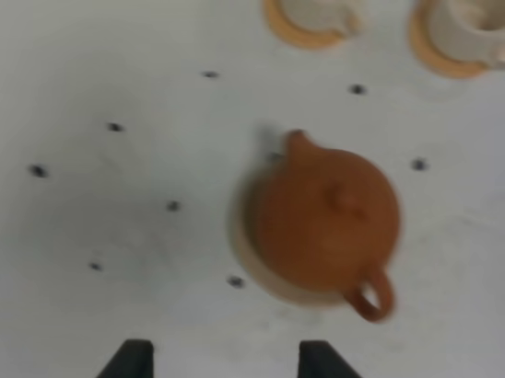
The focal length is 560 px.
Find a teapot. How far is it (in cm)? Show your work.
Location: (325, 221)
Edge pixels: (306, 288), (367, 161)
Apparent span = sqrt((367 - 306)**2 + (288 - 161)**2) = 141 px
True span ~ 8.7 cm
Depth = focal length * true span / apparent span = 560 * 8.7 / 141 = 34.6 cm
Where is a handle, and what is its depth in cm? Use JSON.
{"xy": [372, 300], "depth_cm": 35.5}
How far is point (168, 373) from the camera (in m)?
0.350
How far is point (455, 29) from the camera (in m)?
0.382
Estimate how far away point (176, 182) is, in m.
0.390
